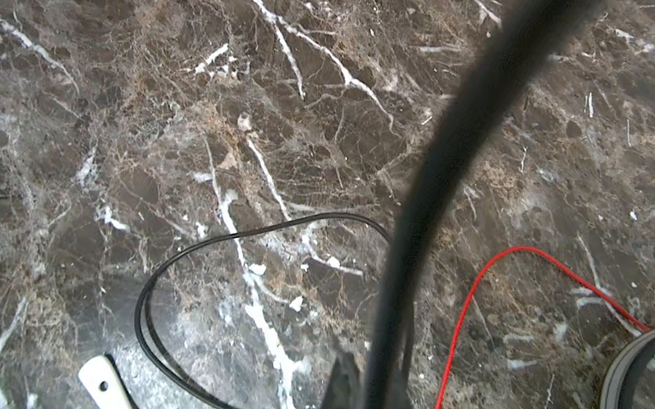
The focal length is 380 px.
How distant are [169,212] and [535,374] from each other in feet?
0.998

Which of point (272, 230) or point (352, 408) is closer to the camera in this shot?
point (352, 408)

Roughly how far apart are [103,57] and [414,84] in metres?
0.288

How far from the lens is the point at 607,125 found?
0.336 meters

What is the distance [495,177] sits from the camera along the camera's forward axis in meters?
0.325

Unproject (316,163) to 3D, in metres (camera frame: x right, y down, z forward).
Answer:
(-0.008, -0.034, 0.330)

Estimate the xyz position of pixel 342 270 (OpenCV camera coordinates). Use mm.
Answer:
(14, 47, 309)

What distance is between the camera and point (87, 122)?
34.2 cm

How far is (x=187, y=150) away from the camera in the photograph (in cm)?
33.5

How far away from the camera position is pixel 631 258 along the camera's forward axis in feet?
1.003

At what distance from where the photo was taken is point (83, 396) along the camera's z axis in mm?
294

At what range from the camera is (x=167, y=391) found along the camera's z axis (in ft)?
0.961

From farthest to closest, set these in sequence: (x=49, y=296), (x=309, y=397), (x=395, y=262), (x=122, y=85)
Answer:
(x=122, y=85) → (x=49, y=296) → (x=309, y=397) → (x=395, y=262)

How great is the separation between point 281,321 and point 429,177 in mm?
266

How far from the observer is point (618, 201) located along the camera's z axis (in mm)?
318

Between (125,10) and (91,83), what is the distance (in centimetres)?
7.8

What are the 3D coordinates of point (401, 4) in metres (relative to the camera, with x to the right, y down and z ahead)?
(0.078, -0.195, 0.371)

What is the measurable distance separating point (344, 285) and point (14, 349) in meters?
0.231

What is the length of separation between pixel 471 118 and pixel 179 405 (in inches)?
11.92

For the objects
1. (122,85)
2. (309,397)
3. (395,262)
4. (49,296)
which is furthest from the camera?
(122,85)

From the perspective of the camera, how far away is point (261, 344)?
298mm

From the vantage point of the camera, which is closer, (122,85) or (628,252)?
(628,252)
